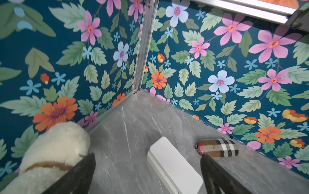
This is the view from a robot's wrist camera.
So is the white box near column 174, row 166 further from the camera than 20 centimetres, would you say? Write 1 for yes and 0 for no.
1
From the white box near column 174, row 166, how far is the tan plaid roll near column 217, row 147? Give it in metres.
About 0.193 metres, straight-line.
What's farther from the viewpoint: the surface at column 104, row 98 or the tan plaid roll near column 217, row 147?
The surface at column 104, row 98 is further away.
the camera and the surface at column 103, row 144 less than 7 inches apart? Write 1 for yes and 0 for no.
0
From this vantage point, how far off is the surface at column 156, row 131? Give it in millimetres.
Around 405 millimetres.
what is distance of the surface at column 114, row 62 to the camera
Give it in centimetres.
Somewhere near 40.4 centimetres.
